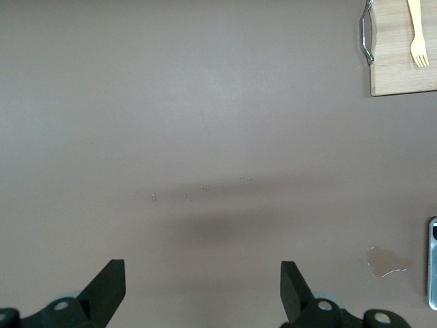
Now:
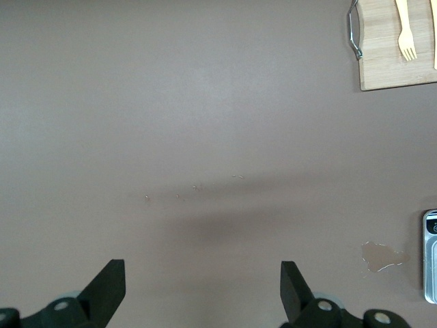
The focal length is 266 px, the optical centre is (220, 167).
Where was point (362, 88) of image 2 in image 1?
[373, 93]
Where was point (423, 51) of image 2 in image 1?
[434, 58]
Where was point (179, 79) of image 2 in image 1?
[190, 79]
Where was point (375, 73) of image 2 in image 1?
[386, 79]
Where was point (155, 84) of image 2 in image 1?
[166, 83]
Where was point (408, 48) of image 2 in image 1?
[420, 55]
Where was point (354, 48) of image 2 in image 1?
[366, 53]
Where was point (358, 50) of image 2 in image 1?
[369, 56]
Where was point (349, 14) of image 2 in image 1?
[362, 19]
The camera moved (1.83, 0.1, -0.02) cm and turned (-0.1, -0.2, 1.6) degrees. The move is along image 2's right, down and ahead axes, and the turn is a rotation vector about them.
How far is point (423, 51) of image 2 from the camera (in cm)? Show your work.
Match in image 1: (434, 58)
Lens distortion: small
Corrected for the turn = (434, 58) rotated by (0.1, 0.2, -1.6) degrees = (433, 51)
Disparity in x = 433 - 423 = 10 px
Pixels from centre = 433 - 220 = 213 px
Depth = (focal length · move right - pixels from centre · move ahead) / disparity = (266 · 1.83 - 213 · (-0.02)) / 10 = (486.78 - (-4.26)) / 10 = 491.04 / 10 = 49.1 cm
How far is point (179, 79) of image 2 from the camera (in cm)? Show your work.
Match in image 1: (190, 79)
Lens distortion: small
Corrected for the turn = (190, 79) rotated by (0.1, 0.2, -1.6) degrees = (188, 79)
Disparity in x = 188 - 179 = 9 px, too small to triangulate
Estimated depth ≈ 52.0 cm
